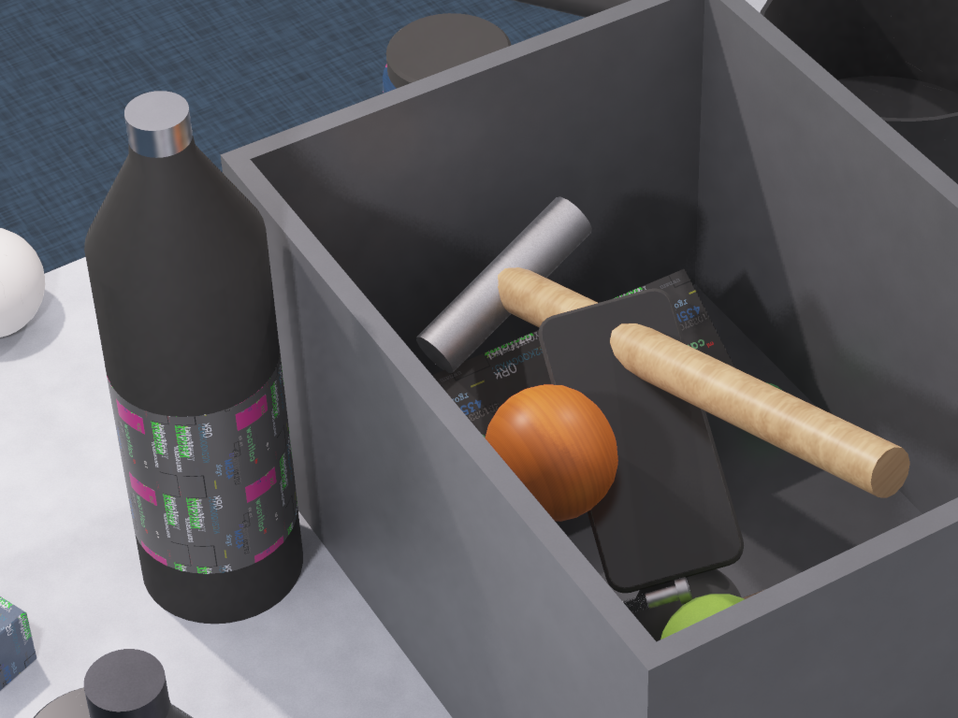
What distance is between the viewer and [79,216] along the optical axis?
8.706 ft

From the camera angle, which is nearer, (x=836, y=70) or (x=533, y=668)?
(x=533, y=668)

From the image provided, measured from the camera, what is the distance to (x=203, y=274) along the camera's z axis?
48.54 inches

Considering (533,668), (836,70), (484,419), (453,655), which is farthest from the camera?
(836,70)

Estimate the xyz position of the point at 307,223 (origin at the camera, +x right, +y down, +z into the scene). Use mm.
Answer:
(-90, -71, 1376)

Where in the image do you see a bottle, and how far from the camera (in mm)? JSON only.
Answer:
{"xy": [195, 374], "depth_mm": 1267}

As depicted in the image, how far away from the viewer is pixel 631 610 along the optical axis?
1.262 m

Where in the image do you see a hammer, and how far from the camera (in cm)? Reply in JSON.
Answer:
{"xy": [654, 357], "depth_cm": 129.0}

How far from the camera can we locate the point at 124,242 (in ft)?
4.040

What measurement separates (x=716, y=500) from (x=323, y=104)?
5.079 ft

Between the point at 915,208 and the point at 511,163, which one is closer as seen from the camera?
the point at 915,208

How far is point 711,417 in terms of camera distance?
4.888ft

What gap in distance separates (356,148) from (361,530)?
0.199 meters

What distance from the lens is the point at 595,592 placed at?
43.60 inches

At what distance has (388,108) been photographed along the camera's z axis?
4.452 feet

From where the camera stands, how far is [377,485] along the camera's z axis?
4.284 ft

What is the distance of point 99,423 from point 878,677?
52.8cm

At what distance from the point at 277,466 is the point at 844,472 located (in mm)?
309

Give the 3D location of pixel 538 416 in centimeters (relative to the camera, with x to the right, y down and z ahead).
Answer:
(2.8, 2.7, 124.5)
